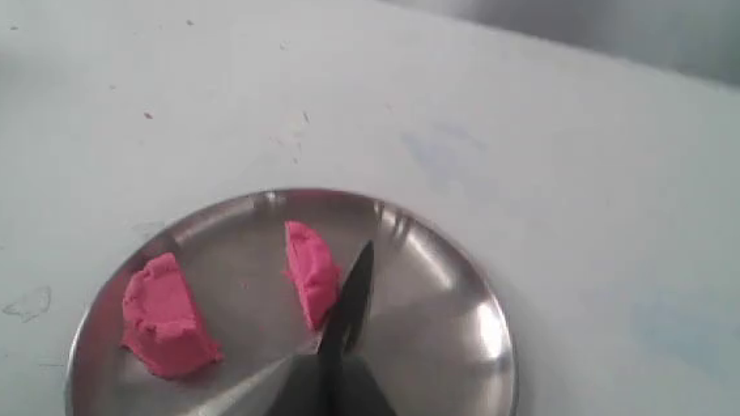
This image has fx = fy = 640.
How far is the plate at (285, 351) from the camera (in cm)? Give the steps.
Real size ≈ 26.1 cm
Edges: (66, 383), (505, 320)
Apparent size = √((505 - 66)² + (383 - 320)²) = 443 px
Distance = focal length · real size / apparent size = 640 · 26.1 / 443 = 37.7 cm
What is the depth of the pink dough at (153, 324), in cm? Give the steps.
Real size ≈ 4.7 cm
Edges: (123, 340), (195, 305)
Apparent size = √((195 - 123)² + (340 - 305)²) = 80 px
Distance = focal length · real size / apparent size = 640 · 4.7 / 80 = 37.6 cm
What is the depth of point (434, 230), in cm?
44.0
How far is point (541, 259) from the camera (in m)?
0.439
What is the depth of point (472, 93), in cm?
57.2
